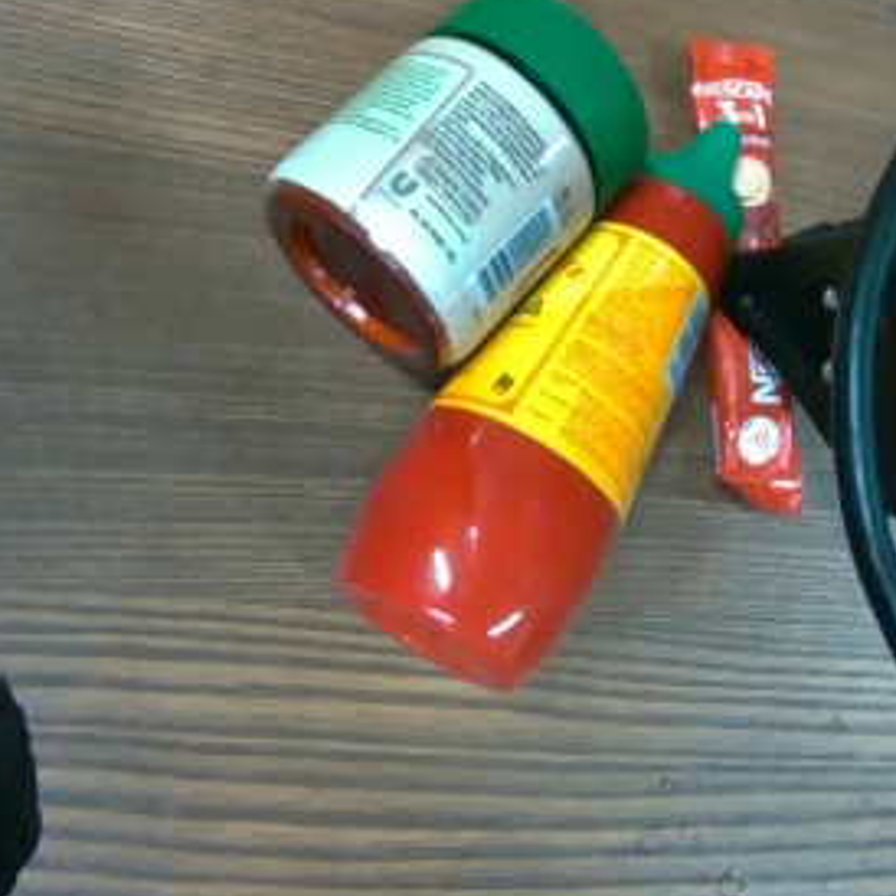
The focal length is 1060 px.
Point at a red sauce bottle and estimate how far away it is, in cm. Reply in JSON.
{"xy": [498, 501], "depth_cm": 24.5}
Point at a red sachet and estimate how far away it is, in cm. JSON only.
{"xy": [730, 63], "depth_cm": 34.7}
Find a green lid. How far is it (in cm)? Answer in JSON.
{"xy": [515, 17], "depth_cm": 26.5}
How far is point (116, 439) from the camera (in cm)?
27.3
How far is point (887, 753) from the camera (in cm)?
33.8
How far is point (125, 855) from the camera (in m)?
0.259
